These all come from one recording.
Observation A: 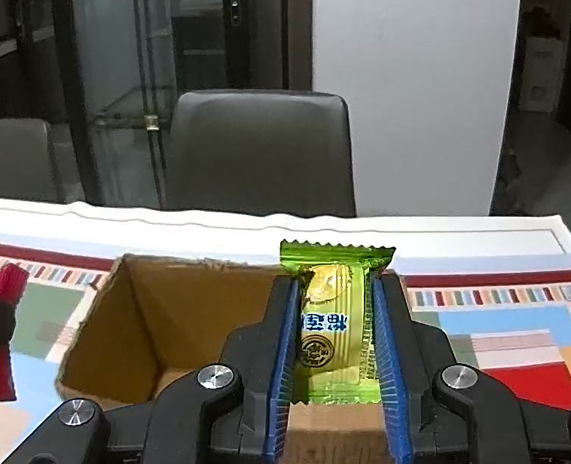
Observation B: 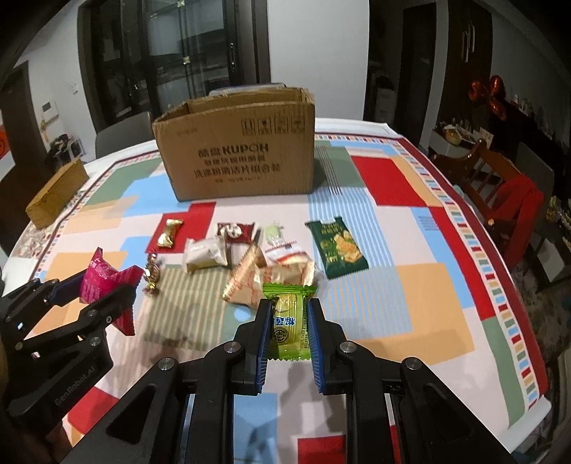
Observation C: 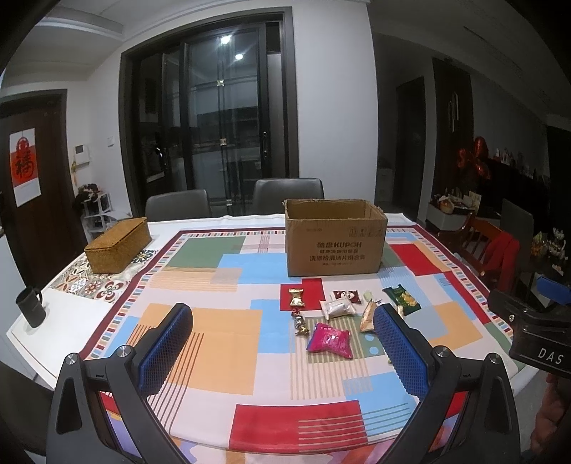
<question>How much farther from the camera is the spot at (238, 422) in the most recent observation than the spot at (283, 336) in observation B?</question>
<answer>117 mm</answer>
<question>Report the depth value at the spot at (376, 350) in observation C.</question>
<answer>318 mm</answer>
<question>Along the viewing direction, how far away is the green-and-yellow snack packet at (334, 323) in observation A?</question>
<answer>110 mm</answer>
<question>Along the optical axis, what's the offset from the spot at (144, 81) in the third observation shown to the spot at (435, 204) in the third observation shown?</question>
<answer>785 mm</answer>
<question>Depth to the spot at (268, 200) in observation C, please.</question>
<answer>1148 mm</answer>
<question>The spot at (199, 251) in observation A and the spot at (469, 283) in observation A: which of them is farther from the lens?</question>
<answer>The spot at (199, 251) in observation A</answer>
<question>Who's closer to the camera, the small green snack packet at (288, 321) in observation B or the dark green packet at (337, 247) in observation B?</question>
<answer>The small green snack packet</answer>
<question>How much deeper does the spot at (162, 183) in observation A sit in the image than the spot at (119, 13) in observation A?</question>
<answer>363 mm</answer>
